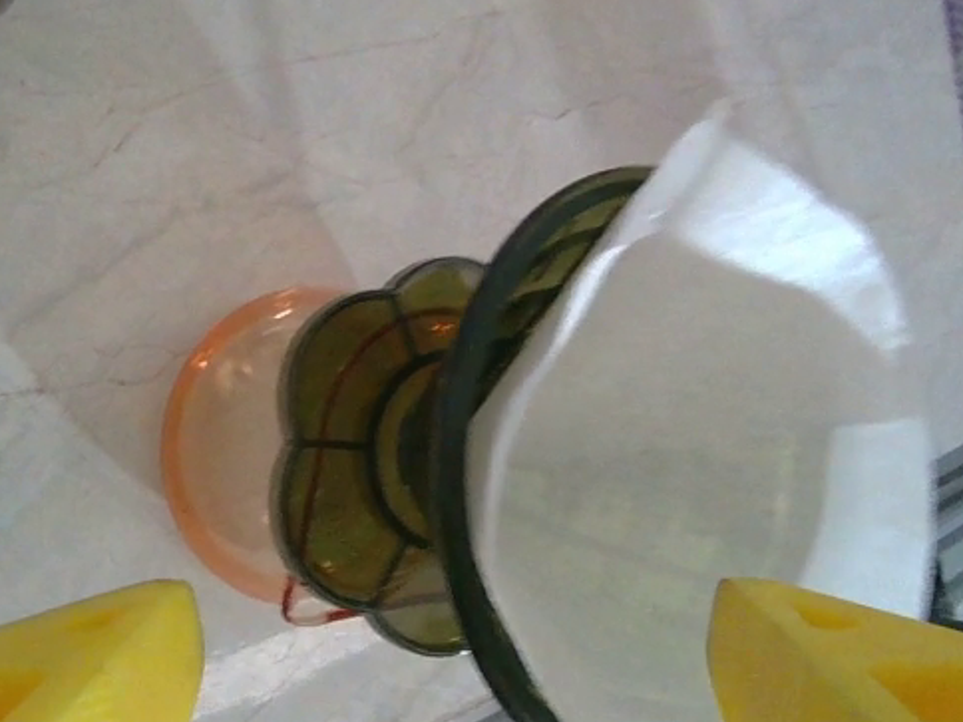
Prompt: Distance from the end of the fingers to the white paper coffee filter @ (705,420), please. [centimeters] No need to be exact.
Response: 8

